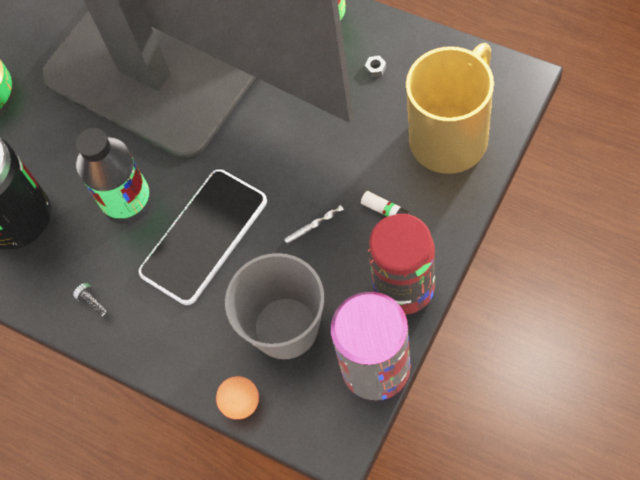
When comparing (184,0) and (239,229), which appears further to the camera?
(239,229)

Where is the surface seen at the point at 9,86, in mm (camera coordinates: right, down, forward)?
(-347, -172, 1183)

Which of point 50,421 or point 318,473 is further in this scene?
point 50,421

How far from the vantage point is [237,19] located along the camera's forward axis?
38.08 inches

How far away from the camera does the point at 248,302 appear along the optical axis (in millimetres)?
1021

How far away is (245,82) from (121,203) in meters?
0.200

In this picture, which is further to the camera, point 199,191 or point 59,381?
point 59,381

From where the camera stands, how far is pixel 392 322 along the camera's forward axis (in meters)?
0.906

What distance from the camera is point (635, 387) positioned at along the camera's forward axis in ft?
5.928

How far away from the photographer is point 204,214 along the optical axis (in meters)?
1.095

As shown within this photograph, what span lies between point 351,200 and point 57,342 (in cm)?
33.1

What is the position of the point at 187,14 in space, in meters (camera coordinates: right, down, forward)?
(-0.127, -0.217, 1.018)

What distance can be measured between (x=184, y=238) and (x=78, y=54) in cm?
26.8

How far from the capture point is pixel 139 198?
3.550ft

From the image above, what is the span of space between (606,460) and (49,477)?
95.4 cm

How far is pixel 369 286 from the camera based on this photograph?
41.47 inches

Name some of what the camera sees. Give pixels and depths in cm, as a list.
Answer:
- cup [276, 304]: 105.1 cm
- bottle [112, 177]: 102.5 cm

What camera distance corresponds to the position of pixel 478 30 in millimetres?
2133
